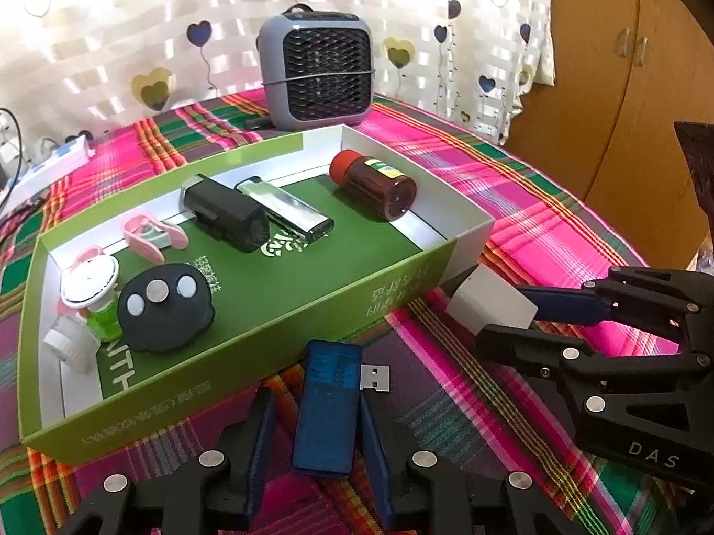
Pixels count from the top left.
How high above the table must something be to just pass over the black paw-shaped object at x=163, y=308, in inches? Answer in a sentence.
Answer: It reaches 1.2 inches.
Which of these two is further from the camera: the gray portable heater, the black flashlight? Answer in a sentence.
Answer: The gray portable heater is the farther one.
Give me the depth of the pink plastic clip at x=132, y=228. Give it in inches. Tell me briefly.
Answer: Somewhere near 6.8 inches.
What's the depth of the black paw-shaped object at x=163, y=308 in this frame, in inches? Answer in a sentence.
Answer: It's 5.2 inches away.
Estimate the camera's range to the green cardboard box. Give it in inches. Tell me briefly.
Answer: Close to 6.2 inches.
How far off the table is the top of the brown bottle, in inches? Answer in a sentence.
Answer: It reaches 1.3 inches.
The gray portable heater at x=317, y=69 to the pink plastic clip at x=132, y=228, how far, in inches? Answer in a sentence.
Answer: My estimate is 8.7 inches.
